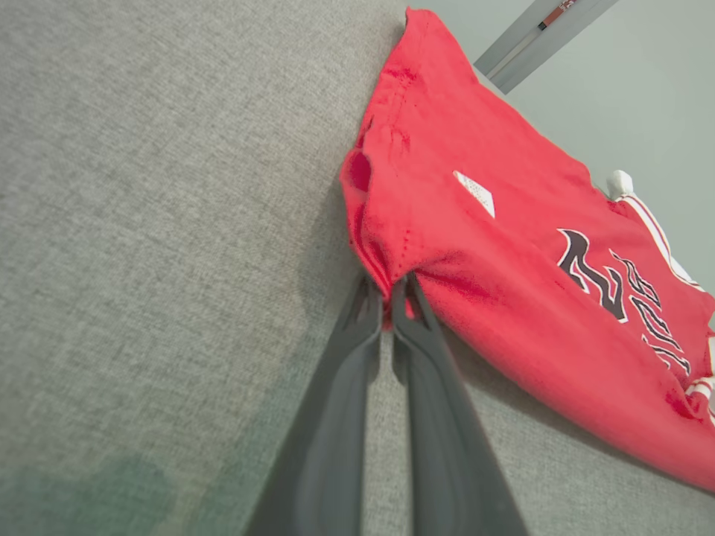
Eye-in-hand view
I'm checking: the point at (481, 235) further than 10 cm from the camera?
yes
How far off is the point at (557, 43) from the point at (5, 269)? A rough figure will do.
68 cm
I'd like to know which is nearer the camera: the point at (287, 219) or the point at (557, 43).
the point at (287, 219)
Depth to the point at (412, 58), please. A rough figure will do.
20 cm
